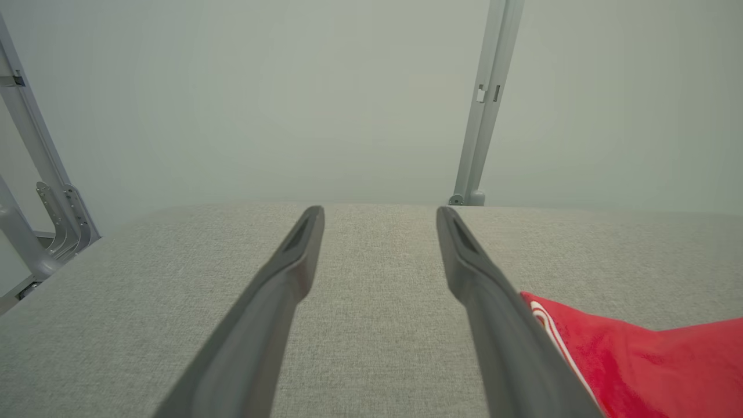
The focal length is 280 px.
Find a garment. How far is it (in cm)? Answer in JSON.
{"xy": [639, 360], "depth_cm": 17.4}
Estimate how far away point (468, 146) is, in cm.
66.9
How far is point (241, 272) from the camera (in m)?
0.27
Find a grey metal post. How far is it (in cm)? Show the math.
Pixel: (484, 105)
Edges: (471, 99), (500, 105)
Span in pixels = sqrt((500 - 471)^2 + (105 - 99)^2) = 30 px
Physical span: about 6.8 cm
Depth = focal length * physical span / span in pixels = 280 * 6.8 / 30 = 63.5 cm
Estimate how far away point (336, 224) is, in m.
0.35
